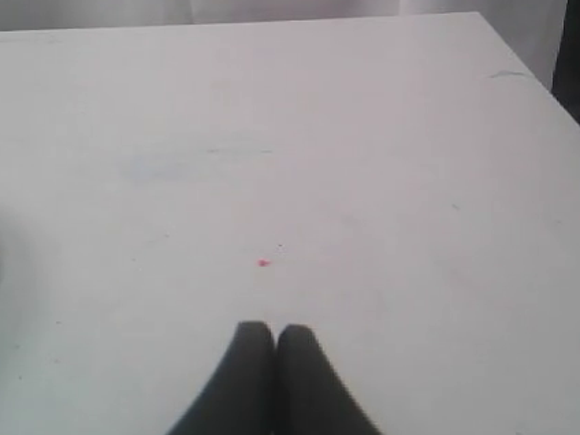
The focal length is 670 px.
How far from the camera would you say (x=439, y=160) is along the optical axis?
48.6cm

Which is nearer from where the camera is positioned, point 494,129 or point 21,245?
point 21,245

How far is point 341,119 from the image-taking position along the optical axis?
540 mm

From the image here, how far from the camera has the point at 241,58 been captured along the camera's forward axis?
0.643 meters

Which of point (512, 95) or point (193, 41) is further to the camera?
point (193, 41)

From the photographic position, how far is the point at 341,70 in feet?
2.007

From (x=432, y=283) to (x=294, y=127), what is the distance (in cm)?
19.9

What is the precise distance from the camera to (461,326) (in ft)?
1.176

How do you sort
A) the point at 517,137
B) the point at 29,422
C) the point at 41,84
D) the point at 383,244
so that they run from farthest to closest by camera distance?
the point at 41,84 > the point at 517,137 > the point at 383,244 > the point at 29,422

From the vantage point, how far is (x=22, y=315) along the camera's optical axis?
377mm

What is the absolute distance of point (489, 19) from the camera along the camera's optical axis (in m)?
0.760

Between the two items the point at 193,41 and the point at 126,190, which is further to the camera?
the point at 193,41

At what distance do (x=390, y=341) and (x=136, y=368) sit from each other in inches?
5.14

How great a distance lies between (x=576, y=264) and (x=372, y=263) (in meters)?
0.115

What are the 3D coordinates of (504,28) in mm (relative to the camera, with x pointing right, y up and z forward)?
(242, 215, 767)

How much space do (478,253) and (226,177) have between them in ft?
0.595

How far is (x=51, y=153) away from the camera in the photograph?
515 mm

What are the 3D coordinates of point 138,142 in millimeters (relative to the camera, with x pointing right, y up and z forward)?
(-118, 58, 523)

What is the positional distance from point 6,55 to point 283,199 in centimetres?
38.5

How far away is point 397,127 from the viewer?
0.525 m

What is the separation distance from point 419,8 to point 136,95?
1.125ft

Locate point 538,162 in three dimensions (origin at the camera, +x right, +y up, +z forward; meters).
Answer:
(0.174, 0.039, 0.480)

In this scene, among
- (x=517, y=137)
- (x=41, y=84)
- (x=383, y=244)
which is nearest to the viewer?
(x=383, y=244)
